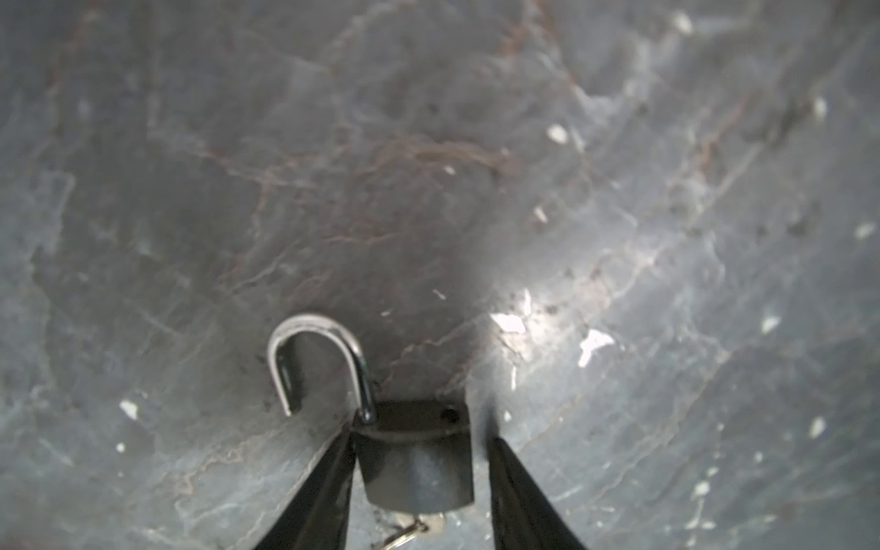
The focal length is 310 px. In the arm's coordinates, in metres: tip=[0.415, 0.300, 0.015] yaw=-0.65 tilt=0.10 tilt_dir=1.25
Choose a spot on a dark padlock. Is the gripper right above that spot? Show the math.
Dark padlock: pixel (418, 457)
Spot straight below the gripper: (417, 452)
Offset right in the image ≈ 0.001 m
Offset up in the image ≈ 0.012 m
Image right, in the arm's axes = (cos(yaw), sin(yaw)) = (cos(-0.65), sin(-0.65)) = (0.796, -0.605)
Image up, in the arm's axes = (-sin(yaw), cos(yaw)) = (0.605, 0.796)
Move = offset right × image right + offset up × image up = 0.001 × (0.796, -0.605) + 0.012 × (0.605, 0.796) = (0.008, 0.009) m
Target = tip + move = (0.415, 0.300) + (0.008, 0.009) = (0.423, 0.309) m
Length of the move = √(0.008² + 0.009²) = 0.012 m
Lined up (within 0.02 m)? 0.012 < 0.02, so yes
